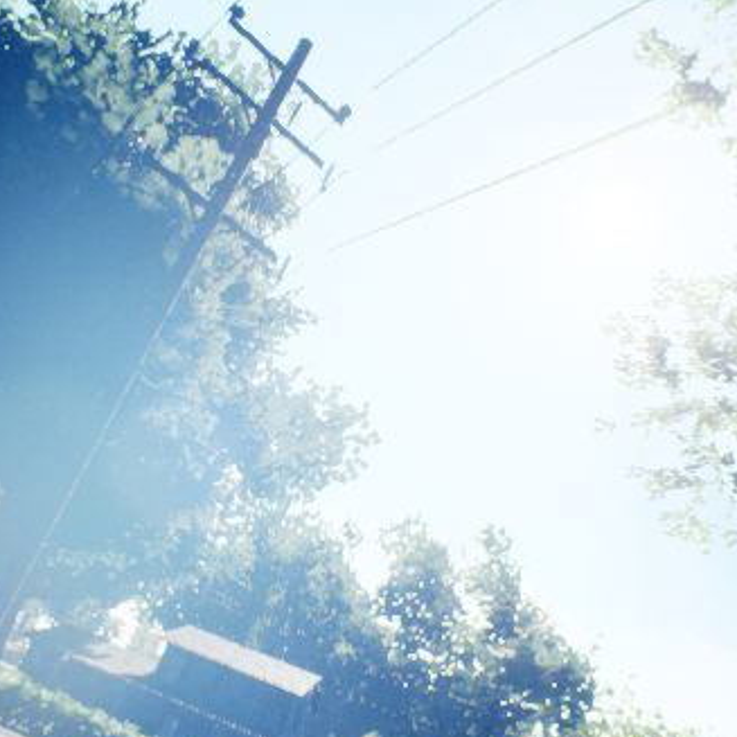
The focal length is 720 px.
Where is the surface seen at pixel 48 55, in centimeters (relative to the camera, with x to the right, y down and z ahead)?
(-803, -775, 1742)

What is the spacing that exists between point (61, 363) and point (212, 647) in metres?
37.0

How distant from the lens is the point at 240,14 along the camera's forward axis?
9.63 metres

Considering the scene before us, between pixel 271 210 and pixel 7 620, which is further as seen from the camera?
pixel 7 620

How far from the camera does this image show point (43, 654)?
50085 millimetres

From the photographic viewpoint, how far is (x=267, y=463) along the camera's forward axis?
28.1 m

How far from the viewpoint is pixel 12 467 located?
80.4 feet

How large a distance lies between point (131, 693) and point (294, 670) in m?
12.1

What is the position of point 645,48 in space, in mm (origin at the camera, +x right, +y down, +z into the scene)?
(5434, -6433, 16003)

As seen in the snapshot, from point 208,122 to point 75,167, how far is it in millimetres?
12773

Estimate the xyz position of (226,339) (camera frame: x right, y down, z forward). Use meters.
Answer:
(-4.28, -0.82, 20.77)

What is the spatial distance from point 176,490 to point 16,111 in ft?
50.9

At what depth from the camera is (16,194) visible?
18460 millimetres

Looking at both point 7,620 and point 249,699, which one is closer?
point 249,699

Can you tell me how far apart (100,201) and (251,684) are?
148ft

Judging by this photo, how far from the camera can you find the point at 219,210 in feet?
28.0

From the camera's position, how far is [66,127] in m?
16.8

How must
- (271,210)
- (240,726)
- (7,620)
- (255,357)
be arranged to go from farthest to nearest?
(7,620) → (240,726) → (255,357) → (271,210)

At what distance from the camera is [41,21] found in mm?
28140

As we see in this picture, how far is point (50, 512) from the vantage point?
6506 mm

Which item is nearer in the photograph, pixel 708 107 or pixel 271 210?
pixel 708 107

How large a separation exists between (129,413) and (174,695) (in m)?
32.8

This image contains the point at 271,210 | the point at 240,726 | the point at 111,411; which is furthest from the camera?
the point at 240,726
